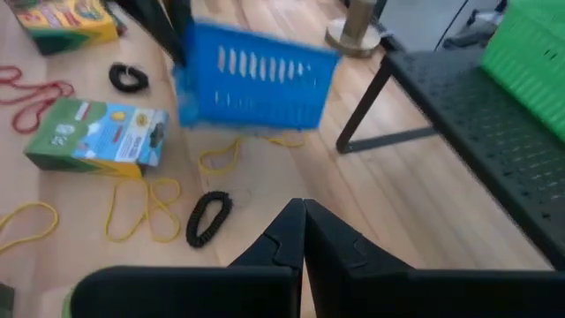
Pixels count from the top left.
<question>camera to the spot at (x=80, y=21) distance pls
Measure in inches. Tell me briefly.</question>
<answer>The spot at (x=80, y=21) sits 14.7in from the camera.</answer>
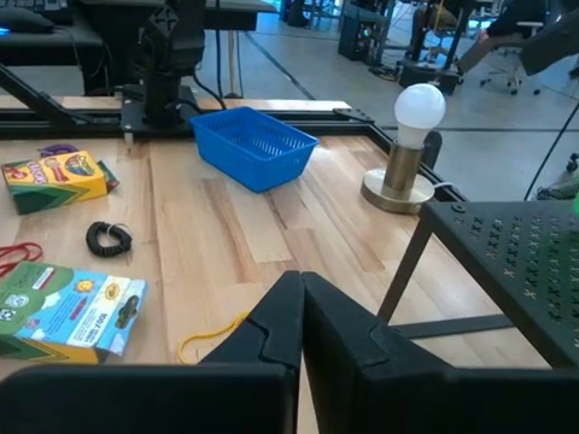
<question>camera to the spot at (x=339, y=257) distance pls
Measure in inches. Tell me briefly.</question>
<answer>The spot at (x=339, y=257) sits 16.9in from the camera.</answer>
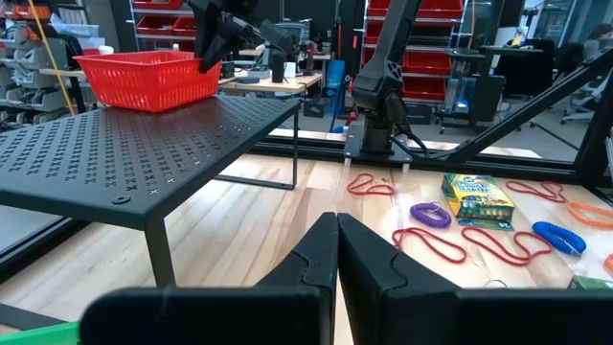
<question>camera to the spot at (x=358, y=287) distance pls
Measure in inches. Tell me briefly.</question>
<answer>The spot at (x=358, y=287) sits 3.0in from the camera.</answer>
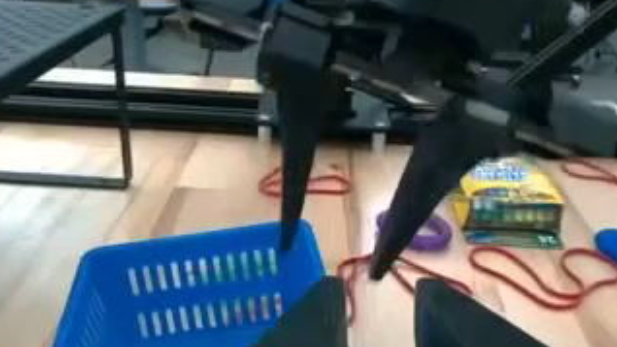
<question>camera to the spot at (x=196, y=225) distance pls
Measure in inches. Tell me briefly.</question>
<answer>The spot at (x=196, y=225) sits 17.7in from the camera.</answer>
